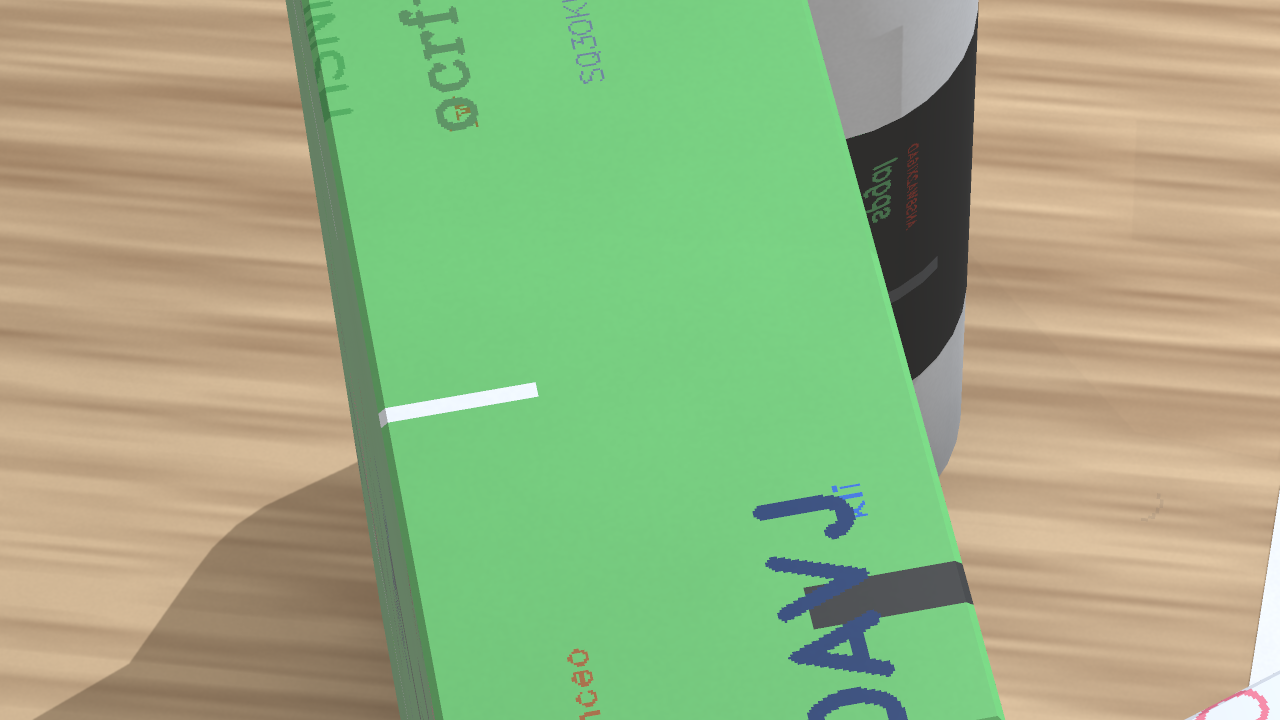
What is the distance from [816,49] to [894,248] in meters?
0.228

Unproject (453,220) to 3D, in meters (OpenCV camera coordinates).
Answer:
(-0.020, -0.015, 0.477)

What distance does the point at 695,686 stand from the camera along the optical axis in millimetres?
442

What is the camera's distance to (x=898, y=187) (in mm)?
703

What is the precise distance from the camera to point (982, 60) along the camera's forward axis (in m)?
0.843

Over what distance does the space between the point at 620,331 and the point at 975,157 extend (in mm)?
369

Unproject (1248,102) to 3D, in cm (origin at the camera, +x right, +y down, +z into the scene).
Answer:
(11.6, -4.9, 83.5)

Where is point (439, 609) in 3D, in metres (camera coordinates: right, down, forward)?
(-0.021, 0.026, 0.448)

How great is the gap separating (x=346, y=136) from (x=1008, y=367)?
13.10 inches

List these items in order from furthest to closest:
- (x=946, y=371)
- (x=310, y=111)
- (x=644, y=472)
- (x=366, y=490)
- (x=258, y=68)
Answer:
(x=258, y=68) > (x=946, y=371) > (x=366, y=490) > (x=310, y=111) > (x=644, y=472)

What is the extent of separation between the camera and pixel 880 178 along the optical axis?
0.698 meters

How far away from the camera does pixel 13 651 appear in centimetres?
77.3

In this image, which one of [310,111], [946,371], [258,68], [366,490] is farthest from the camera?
[258,68]

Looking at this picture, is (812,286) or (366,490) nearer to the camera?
(812,286)

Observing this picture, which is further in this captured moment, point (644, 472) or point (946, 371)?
point (946, 371)

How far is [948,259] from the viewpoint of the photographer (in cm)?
73.5

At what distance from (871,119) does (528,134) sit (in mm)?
207

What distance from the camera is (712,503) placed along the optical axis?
0.454m

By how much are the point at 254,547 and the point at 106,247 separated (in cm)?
7.5

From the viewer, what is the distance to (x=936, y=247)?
0.726 m

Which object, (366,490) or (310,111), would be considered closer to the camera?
(310,111)

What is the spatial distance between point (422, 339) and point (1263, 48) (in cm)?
40.5

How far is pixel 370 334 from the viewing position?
1.538 feet
